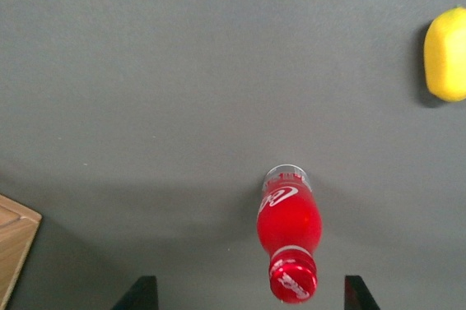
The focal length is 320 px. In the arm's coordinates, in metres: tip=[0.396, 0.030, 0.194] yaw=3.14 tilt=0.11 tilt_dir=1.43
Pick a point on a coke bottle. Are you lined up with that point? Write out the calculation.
Coke bottle: pixel (286, 222)
Spot straight below the gripper: (256, 220)
Offset right in the image ≈ 0.021 m
Offset up in the image ≈ 0.005 m
Image right, in the arm's axes = (cos(yaw), sin(yaw)) = (cos(3.14), sin(3.14)) = (-1.000, 0.002)
Image up, in the arm's axes = (-sin(yaw), cos(yaw)) = (-0.002, -1.000)
Move = offset right × image right + offset up × image up = 0.021 × (-1.000, 0.002) + 0.005 × (-0.002, -1.000) = (-0.021, -0.005) m
Goal = tip + move = (0.396, 0.030) + (-0.021, -0.005) = (0.375, 0.025) m
Distance to move = √((-0.021)² + (-0.005)²) = 0.022 m
Lined up (within 0.02 m)? 0.022 ≥ 0.02, so no
